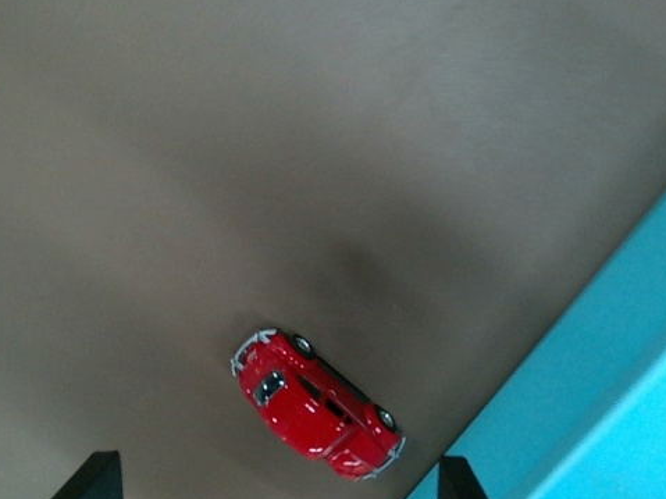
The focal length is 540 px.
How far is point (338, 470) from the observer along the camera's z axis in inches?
12.44

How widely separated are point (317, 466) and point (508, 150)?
226mm

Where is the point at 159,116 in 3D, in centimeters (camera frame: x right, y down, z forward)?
(-9.5, -7.3, 29.4)

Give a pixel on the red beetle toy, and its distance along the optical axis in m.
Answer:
(317, 403), 0.294 m

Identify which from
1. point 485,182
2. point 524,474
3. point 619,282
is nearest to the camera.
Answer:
point 524,474

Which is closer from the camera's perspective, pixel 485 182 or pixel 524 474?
pixel 524 474

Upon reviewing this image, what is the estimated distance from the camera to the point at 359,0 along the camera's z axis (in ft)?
0.895

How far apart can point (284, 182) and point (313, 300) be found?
7.1 cm

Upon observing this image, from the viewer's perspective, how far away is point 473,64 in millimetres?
276

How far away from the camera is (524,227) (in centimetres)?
29.5

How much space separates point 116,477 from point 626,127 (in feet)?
0.912

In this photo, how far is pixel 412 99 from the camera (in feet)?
0.927

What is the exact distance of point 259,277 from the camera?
314mm

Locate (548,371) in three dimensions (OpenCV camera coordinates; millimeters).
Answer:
(110, 63, 275)

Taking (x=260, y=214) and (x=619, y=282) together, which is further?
(x=260, y=214)

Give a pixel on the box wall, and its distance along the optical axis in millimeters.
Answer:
[623, 382], 211 millimeters

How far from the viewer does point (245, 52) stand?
0.927ft

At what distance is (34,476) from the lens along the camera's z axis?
36.3 centimetres

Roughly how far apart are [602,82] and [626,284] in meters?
0.101
